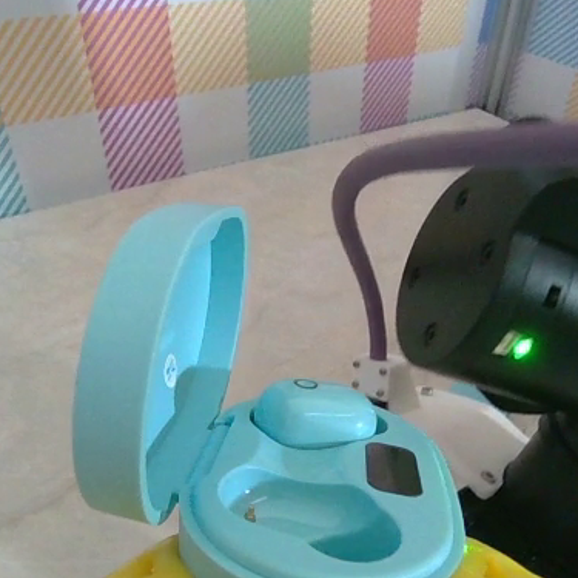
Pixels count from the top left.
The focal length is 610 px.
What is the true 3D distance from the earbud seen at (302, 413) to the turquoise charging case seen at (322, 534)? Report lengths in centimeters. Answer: 2.1cm
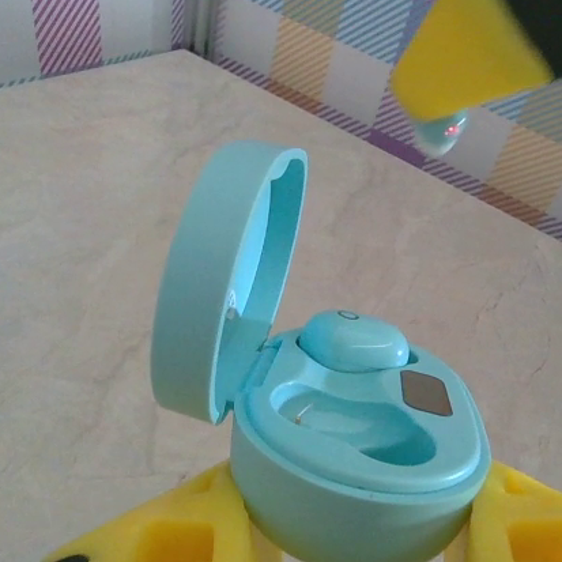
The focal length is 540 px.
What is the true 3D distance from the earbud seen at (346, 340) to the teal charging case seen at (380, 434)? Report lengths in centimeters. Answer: 2.0cm
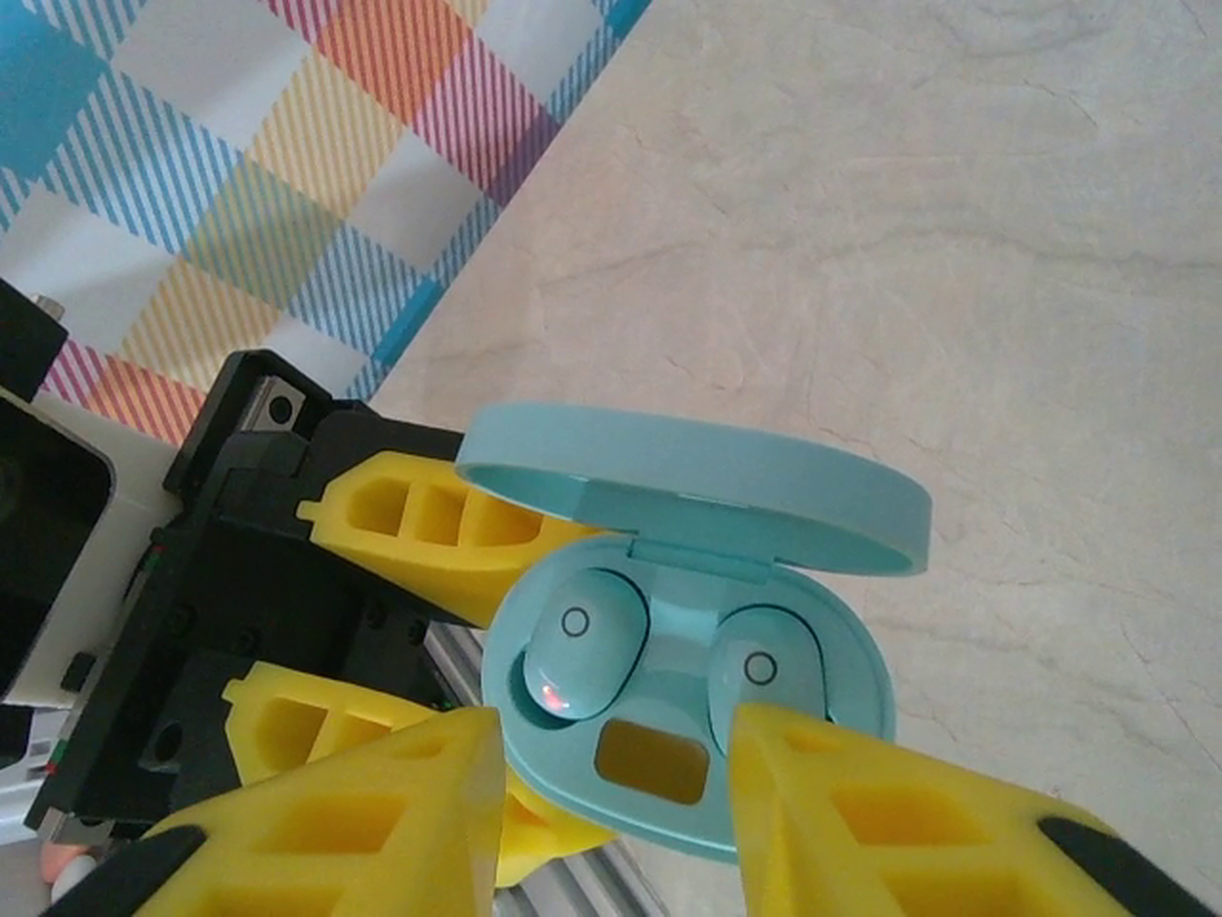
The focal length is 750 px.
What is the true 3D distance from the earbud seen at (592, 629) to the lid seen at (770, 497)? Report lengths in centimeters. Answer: 4.0cm
